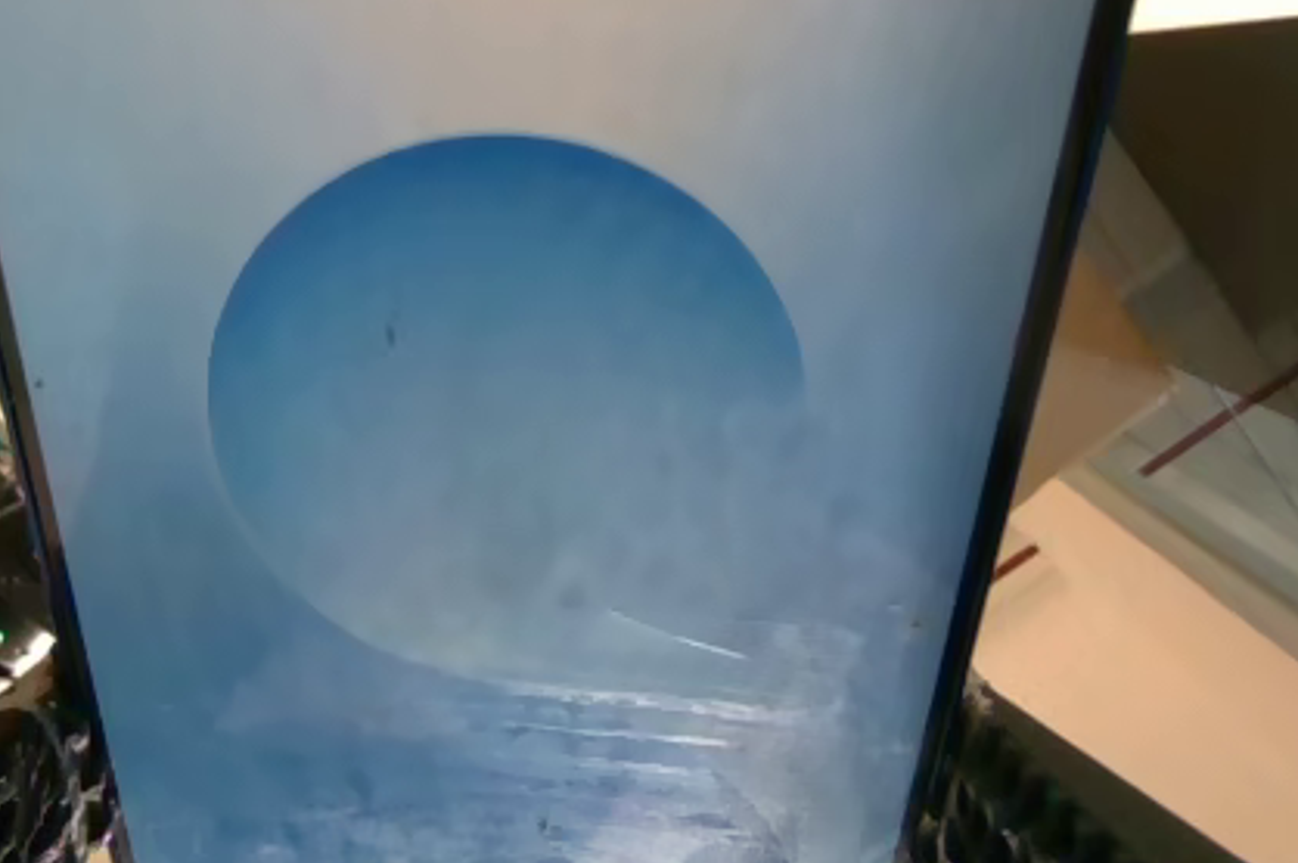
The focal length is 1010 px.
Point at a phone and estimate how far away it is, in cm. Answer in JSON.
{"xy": [523, 135], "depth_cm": 7.0}
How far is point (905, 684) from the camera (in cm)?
8.7
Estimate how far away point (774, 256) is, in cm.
7.3
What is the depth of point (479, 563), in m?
0.08
